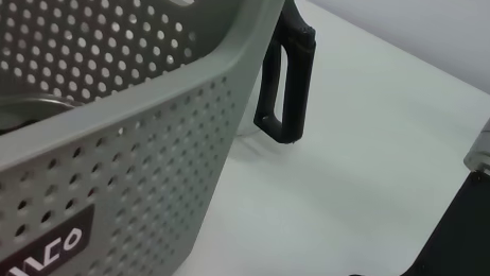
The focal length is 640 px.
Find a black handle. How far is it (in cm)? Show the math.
Position in the image: (287, 75)
Opposite edges: (276, 140), (297, 9)
Apparent span = sqrt((297 - 276)**2 + (140 - 9)**2) = 133 px
True span ~ 10.1 cm
Depth = focal length * true span / apparent span = 640 * 10.1 / 133 = 48.6 cm
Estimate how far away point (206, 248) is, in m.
0.403
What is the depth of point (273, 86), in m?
0.510
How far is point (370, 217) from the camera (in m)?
0.502
